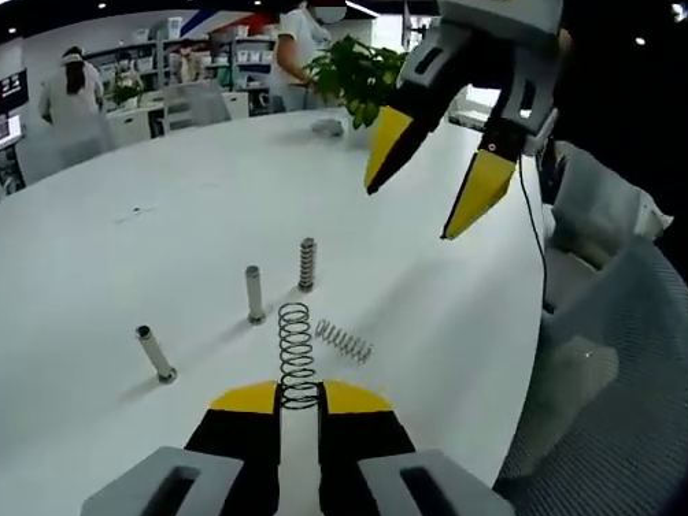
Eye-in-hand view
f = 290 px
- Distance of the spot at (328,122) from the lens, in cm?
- That's 89.8 cm.
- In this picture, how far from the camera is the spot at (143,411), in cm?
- It's roughly 15.9 cm from the lens.
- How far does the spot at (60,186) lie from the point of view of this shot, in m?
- Around 0.474 m.
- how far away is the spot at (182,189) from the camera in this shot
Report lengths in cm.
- I'd say 47.6 cm.
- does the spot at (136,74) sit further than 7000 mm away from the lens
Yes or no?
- no
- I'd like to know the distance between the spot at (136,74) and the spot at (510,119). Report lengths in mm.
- Just about 5317 mm.
